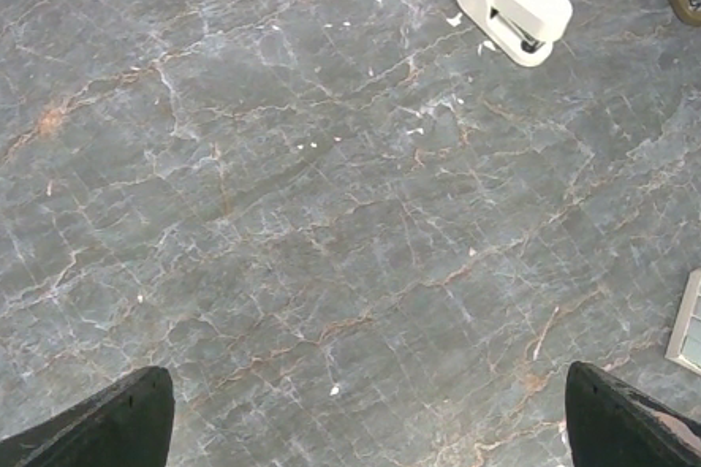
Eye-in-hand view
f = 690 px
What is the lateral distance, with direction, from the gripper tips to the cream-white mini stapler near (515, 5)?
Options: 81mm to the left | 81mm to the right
81mm to the right
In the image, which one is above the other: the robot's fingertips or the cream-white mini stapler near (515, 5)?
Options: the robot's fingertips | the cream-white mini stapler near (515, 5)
the cream-white mini stapler near (515, 5)
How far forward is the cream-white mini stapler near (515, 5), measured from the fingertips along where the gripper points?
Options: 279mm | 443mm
279mm
